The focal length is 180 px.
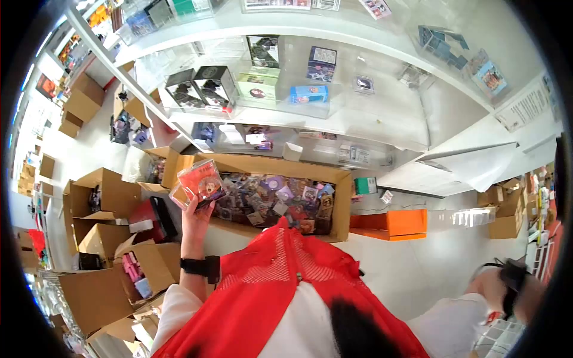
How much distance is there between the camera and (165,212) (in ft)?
3.734

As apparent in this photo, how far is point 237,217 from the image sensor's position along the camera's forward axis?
44.92 inches

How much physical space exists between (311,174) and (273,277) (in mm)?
908

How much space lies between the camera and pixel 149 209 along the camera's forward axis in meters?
1.166

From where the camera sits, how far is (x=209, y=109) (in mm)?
640

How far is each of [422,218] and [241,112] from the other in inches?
33.16

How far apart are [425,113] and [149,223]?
173.1 cm

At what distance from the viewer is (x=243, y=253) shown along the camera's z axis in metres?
0.416

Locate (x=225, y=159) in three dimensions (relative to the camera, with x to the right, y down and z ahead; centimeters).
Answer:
(-42.4, -12.9, 117.8)

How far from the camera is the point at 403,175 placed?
110.5 cm

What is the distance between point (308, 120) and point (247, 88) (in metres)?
0.252

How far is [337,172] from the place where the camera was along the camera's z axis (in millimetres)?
981

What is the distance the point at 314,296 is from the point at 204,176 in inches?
13.13

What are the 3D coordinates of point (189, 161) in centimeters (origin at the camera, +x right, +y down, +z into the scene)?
(-69.3, -12.2, 115.1)

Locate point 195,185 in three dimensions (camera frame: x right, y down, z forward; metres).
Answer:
(-0.214, 0.017, 0.385)

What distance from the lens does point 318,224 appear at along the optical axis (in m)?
1.097

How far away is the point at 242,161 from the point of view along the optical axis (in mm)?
1210
